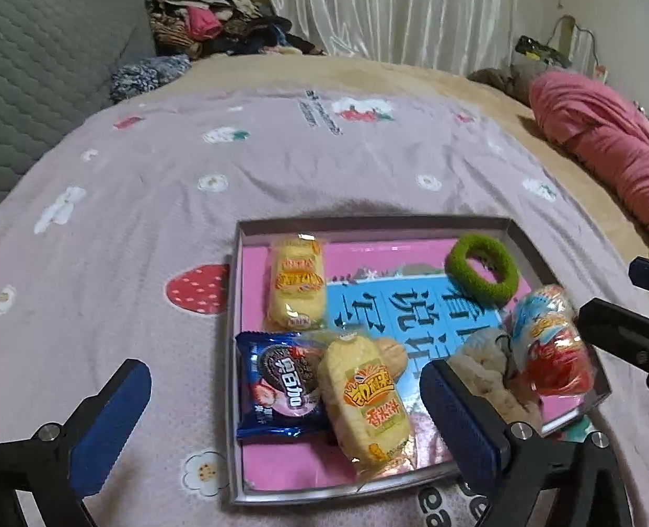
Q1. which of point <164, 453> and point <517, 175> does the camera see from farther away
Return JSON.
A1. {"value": "point <517, 175>"}

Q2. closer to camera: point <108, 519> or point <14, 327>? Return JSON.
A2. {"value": "point <108, 519>"}

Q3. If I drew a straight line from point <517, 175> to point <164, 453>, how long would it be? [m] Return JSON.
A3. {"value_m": 0.593}

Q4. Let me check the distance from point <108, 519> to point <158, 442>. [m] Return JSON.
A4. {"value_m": 0.067}

